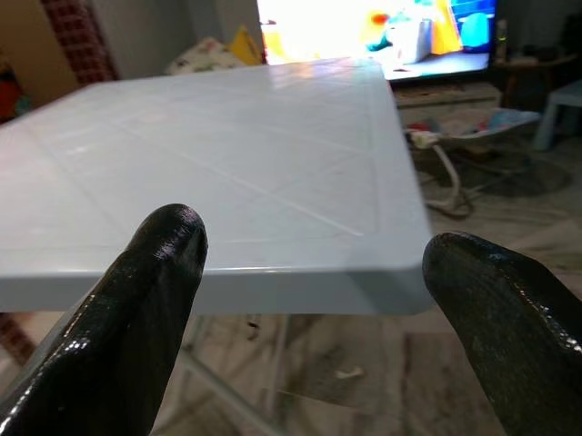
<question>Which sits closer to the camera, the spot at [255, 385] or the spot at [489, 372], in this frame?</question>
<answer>The spot at [489, 372] is closer.</answer>
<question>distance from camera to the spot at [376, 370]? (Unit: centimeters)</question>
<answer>Maybe 94.7 cm.</answer>
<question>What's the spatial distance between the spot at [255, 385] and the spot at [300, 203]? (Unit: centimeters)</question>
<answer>Around 78.9 cm.</answer>
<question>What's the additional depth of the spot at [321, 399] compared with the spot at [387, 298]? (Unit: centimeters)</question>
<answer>by 66.7 cm</answer>
